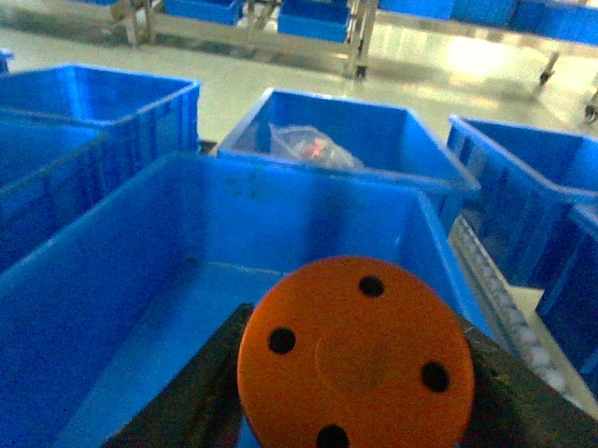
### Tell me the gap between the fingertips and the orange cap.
approximately 34 mm

